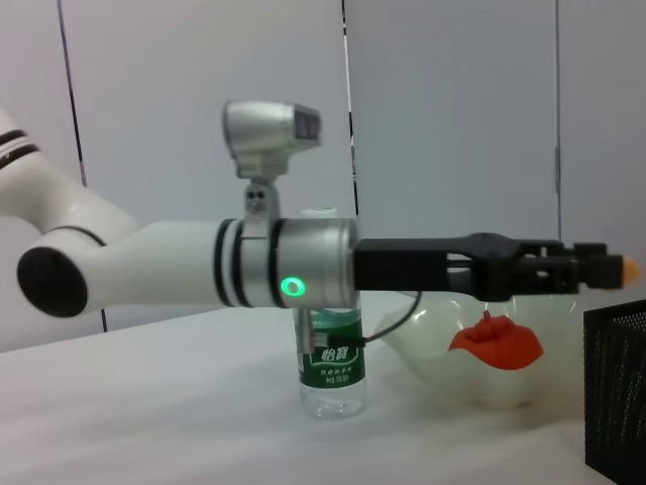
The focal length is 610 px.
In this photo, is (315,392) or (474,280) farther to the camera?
(315,392)

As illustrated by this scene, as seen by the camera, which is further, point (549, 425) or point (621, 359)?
point (549, 425)

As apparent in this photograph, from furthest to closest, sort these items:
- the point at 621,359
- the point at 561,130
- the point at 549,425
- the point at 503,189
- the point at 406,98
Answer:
the point at 406,98
the point at 503,189
the point at 561,130
the point at 549,425
the point at 621,359

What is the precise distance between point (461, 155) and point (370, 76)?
22.3 centimetres

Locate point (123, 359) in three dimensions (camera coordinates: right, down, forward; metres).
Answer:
(-0.239, 0.134, 0.715)

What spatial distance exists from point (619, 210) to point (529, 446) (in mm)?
255

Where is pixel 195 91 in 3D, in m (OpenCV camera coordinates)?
(-0.190, -0.215, 0.866)

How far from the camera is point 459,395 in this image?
52.5 centimetres

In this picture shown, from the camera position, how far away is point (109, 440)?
516mm

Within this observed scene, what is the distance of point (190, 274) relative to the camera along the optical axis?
0.402 metres

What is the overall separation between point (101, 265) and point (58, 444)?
201 mm

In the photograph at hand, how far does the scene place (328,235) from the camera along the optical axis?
1.290 feet

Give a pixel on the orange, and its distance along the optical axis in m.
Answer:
(499, 344), 0.531 m

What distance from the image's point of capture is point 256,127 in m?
0.366

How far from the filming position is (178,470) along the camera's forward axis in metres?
0.459

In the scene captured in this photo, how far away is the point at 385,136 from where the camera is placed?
898 millimetres

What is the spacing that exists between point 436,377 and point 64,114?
59.1cm

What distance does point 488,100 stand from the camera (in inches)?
27.93
